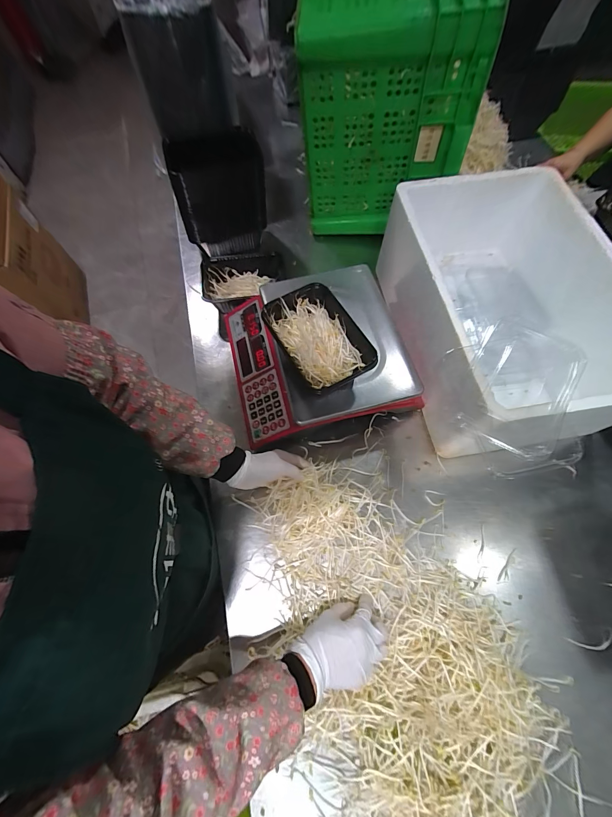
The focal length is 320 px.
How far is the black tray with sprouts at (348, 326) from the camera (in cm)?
50.7
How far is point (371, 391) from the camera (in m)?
0.543
